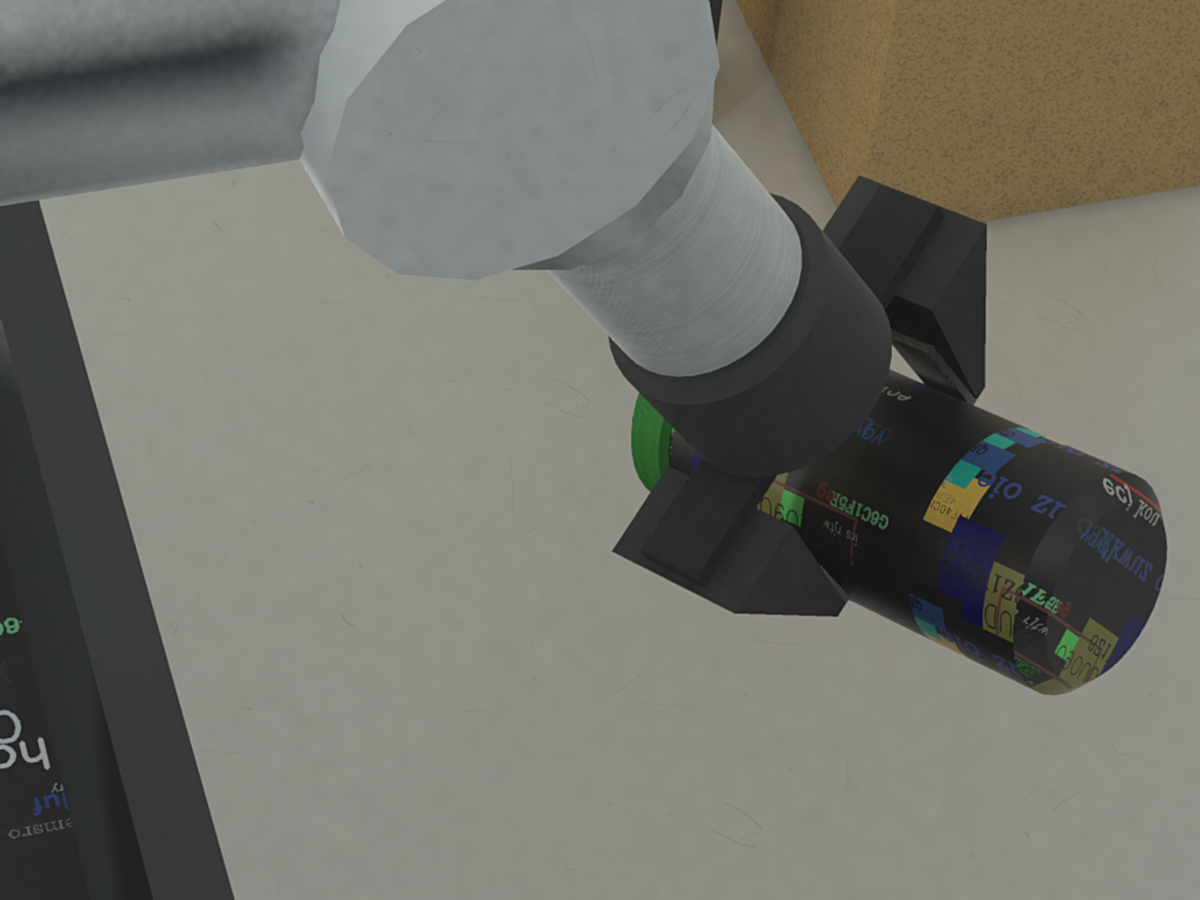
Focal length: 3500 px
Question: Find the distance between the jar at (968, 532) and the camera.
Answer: Its depth is about 3.0ft.

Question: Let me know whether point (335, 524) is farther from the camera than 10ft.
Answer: Nope

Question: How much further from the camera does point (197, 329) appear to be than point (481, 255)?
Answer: My estimate is 5.1ft.

